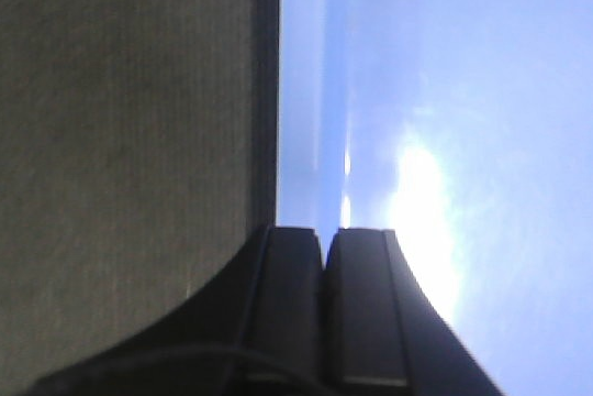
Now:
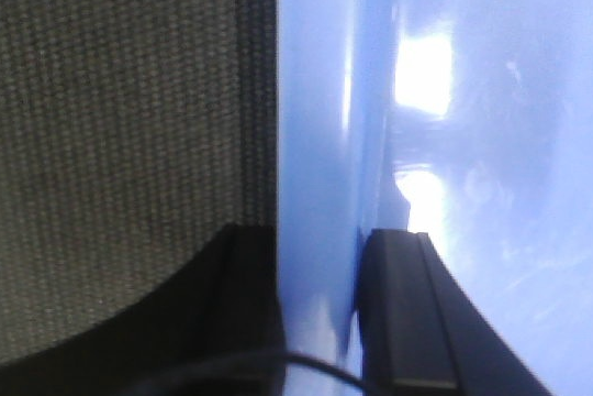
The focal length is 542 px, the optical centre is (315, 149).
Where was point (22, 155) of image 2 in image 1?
[110, 133]
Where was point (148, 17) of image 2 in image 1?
[198, 45]
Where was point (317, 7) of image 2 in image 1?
[299, 19]
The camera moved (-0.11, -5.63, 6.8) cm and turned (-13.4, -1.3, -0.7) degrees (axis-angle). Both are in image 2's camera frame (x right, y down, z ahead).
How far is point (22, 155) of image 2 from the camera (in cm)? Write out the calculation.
Same point in image 1: (110, 133)
Lens distortion: small
With the camera's turn undone = (110, 133) rotated by (13.4, 1.3, 0.7) degrees = (118, 1)
Shift in y = 1 - 155 = -154 px
Pixels from centre = 1 - 149 = -148 px
Depth = (focal length * move down - pixels from centre * move ahead) / shift = (542 * (-5.63) - (-148) * 6.8) / (-154) = (-3051.46 - (-1006.4)) / (-154) = -2045.06 / (-154) = 13.3 cm
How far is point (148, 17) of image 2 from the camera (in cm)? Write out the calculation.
Same point in image 1: (198, 45)
Lens distortion: small
With the camera's turn undone = (198, 45) rotated by (13.4, 1.3, 0.7) degrees = (205, -96)
Shift in y = -96 - 17 = -113 px
Pixels from centre = -96 - 149 = -245 px
Depth = (focal length * move down - pixels from centre * move ahead) / shift = (542 * (-5.63) - (-245) * 6.8) / (-113) = (-3051.46 - (-1666)) / (-113) = -1385.46 / (-113) = 12.3 cm
